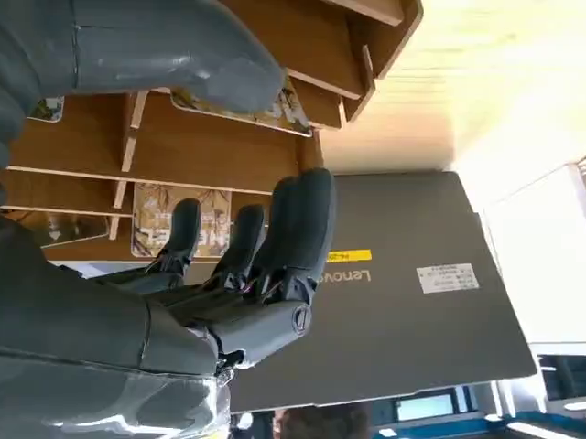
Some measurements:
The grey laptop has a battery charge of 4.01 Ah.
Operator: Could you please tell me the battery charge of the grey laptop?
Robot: 4.01 Ah
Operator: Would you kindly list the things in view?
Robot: There is a dark robotic hand, a grey Lenovo laptop with yellow and white labels, a wooden shelf unit, some patterned flat items and a light wooden surface.
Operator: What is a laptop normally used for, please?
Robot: Portable computing work
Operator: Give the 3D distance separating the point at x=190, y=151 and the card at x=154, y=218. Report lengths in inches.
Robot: 1.6 inches or so.
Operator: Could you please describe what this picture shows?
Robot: A dark robotic hand reaches in front of a closed grey Lenovo laptop, with a brown wooden shelf unit holding a few patterned items beside it.
